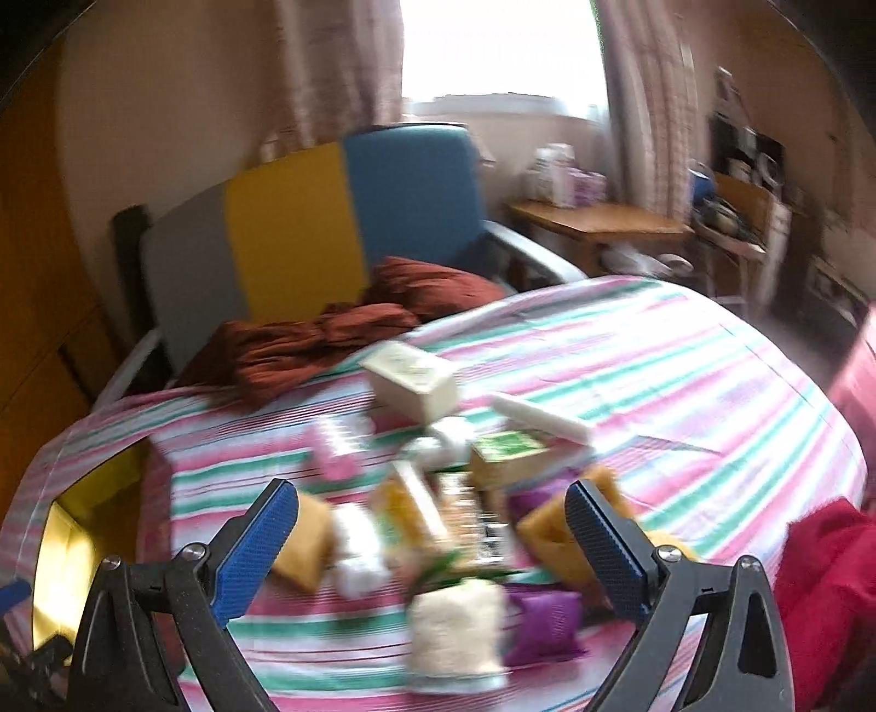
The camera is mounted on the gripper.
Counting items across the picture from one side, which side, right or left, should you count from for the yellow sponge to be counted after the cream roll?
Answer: right
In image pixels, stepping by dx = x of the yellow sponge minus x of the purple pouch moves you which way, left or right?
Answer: left
